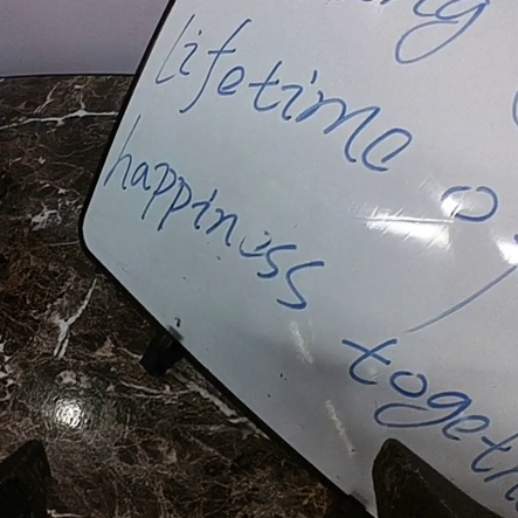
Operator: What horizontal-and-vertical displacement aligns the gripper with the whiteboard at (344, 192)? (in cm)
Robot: 6.3 to the right, 4.0 up
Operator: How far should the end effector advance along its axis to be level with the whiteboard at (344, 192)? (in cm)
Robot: 11.8
